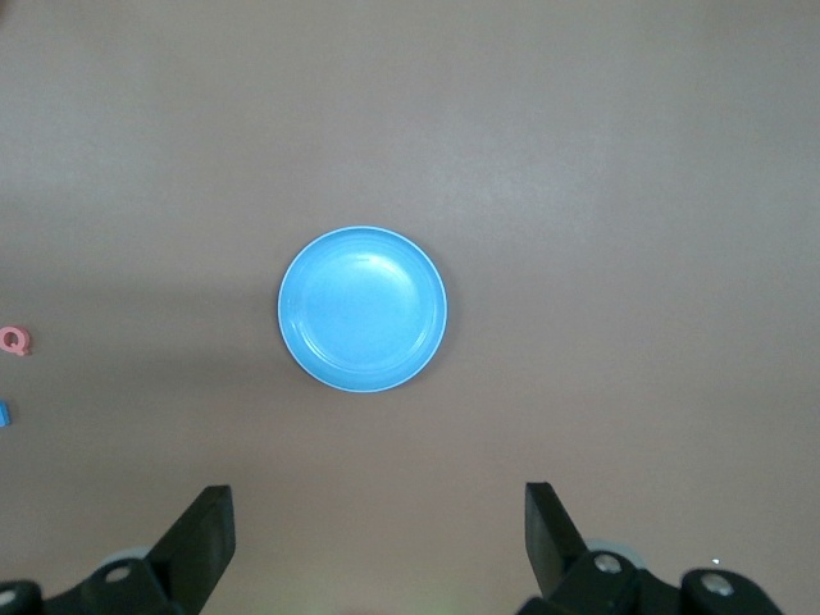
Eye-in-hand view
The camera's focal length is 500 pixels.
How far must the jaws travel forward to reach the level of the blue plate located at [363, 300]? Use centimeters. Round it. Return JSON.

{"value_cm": 44}

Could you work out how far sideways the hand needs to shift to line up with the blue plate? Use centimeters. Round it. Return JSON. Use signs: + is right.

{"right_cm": -4}

